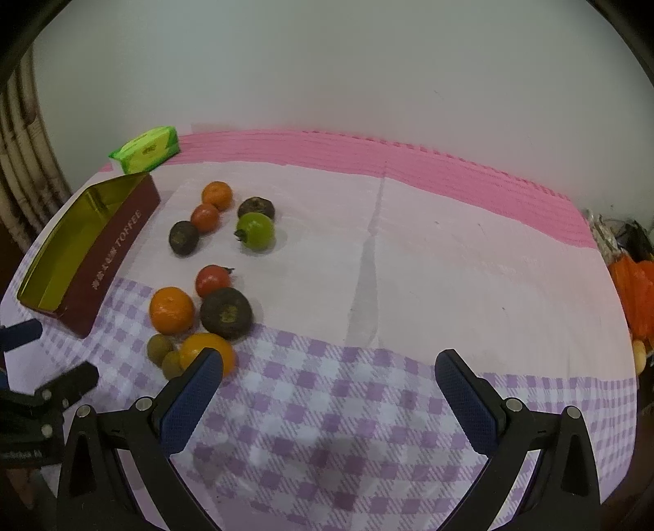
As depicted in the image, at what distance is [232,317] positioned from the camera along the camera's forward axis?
175 mm

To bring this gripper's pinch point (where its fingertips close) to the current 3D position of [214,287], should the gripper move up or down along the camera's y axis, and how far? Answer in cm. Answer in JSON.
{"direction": "up", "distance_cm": 2.8}

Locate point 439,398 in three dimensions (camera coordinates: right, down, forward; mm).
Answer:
(84, 92, 161)

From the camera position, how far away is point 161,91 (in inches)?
14.64

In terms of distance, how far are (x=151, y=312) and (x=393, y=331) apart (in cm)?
19.5

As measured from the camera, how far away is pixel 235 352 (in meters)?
0.179

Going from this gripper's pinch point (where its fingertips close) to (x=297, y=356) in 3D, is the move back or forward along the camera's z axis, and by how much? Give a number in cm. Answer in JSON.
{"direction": "forward", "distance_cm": 5.1}

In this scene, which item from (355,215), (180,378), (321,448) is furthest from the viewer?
(355,215)

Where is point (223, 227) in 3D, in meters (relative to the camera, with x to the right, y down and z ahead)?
(-0.117, -0.055, 0.262)

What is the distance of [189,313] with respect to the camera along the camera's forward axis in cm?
17.5

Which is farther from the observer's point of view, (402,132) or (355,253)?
(402,132)

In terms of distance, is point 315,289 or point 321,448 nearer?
point 321,448

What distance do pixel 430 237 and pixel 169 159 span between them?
486 millimetres

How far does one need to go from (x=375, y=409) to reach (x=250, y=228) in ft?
0.597

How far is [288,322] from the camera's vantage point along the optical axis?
0.197m

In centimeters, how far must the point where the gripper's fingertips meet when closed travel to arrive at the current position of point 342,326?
6.8

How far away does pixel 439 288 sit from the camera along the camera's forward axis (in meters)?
0.221

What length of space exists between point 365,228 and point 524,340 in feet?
0.678

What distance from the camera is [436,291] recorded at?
21.9 cm

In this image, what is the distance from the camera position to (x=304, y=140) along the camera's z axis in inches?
15.86

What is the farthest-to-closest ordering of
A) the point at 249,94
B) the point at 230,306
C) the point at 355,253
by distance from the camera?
the point at 249,94
the point at 355,253
the point at 230,306

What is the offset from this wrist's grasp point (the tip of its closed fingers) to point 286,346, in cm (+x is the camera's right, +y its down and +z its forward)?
(-3.2, 1.6, 5.5)

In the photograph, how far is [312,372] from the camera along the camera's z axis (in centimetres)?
17.2

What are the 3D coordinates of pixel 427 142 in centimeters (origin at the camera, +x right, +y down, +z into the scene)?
(18.6, -25.1, 39.8)

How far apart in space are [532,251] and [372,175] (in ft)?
0.838

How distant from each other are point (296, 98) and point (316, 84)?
0.156 feet

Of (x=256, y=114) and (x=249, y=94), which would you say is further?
(x=256, y=114)
